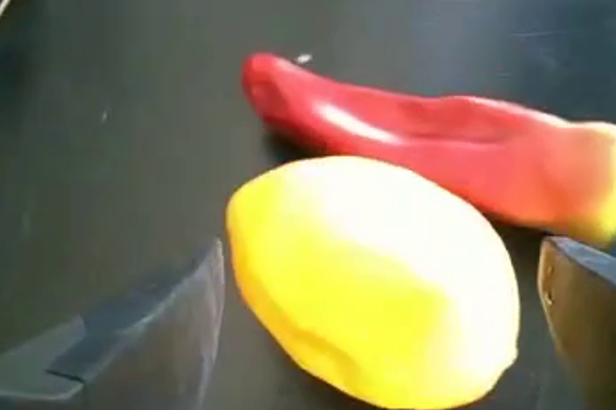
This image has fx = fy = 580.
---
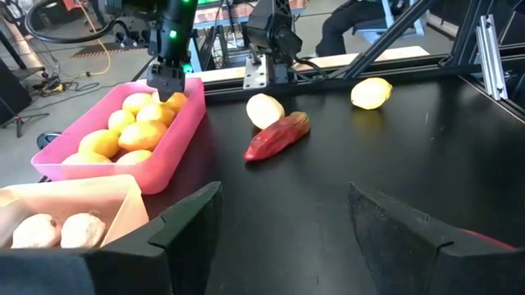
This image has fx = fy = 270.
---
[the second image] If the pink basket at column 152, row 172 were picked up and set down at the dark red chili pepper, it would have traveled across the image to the right.
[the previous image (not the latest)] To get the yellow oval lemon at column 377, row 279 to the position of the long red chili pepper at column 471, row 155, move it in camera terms 28 mm right, 28 mm up and 33 mm forward.
